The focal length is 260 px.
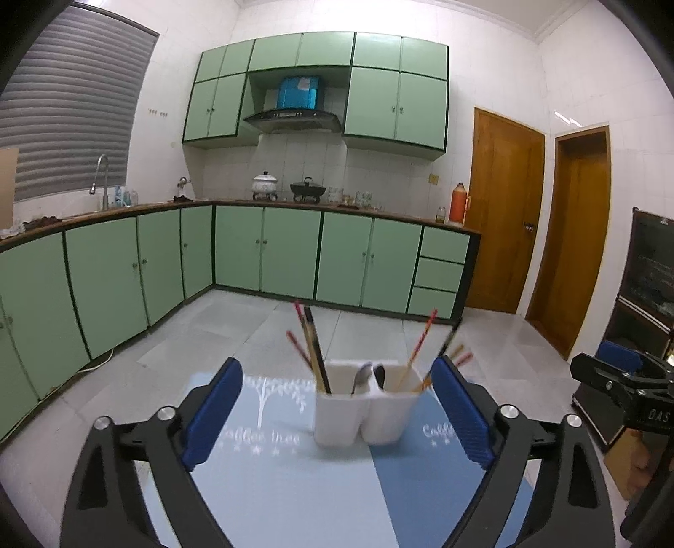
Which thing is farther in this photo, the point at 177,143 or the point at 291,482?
the point at 177,143

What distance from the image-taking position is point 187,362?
1188 mm

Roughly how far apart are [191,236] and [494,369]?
7.735 ft

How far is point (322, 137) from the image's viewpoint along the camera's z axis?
84.18 inches

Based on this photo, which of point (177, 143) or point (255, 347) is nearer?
point (255, 347)

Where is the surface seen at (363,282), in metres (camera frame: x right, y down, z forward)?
(0.201, -0.033, 1.968)

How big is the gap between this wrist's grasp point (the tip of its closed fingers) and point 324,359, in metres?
1.346

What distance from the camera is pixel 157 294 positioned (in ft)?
4.564

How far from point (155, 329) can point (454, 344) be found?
210.1 cm

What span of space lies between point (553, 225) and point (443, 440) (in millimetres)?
2715

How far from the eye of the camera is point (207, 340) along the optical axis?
141.3 cm

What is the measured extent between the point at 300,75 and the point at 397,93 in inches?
34.58

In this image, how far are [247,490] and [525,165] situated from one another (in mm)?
3017

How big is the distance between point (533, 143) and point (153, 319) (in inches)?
144.97

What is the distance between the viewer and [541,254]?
6.747 ft

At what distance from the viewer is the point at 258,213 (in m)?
1.906

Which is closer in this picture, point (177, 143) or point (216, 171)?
point (177, 143)

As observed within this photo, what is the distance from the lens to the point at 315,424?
34.4 cm

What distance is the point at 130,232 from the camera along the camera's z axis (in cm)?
107.4

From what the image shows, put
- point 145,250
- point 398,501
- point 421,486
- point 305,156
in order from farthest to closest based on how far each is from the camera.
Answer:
point 305,156
point 145,250
point 421,486
point 398,501

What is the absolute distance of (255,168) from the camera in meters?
2.307

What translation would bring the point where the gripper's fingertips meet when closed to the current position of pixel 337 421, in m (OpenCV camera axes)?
(0.001, 0.152, 0.194)

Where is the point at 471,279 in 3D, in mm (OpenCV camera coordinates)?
(1044, -60, 1823)

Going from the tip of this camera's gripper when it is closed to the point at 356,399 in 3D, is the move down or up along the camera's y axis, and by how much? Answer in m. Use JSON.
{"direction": "down", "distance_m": 0.108}

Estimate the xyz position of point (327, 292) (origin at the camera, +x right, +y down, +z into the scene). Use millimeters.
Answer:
(-71, 42, 2035)

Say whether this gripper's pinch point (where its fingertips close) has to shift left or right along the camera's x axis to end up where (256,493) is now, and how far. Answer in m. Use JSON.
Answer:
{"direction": "left", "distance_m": 0.106}

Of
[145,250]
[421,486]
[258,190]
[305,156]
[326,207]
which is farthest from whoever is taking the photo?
[305,156]
